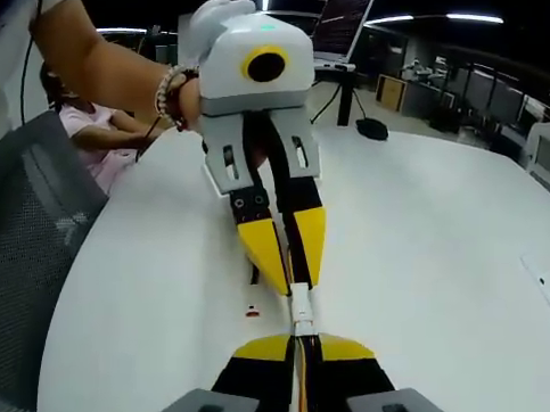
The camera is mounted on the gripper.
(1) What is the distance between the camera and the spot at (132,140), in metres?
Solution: 0.780 metres
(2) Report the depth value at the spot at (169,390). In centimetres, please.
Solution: 11.4 centimetres
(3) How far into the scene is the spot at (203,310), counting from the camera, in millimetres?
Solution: 169 millimetres
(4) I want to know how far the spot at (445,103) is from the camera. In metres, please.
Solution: 3.521 metres
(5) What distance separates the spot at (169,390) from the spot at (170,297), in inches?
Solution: 3.1 inches
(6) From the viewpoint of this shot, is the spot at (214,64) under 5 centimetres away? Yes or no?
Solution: No
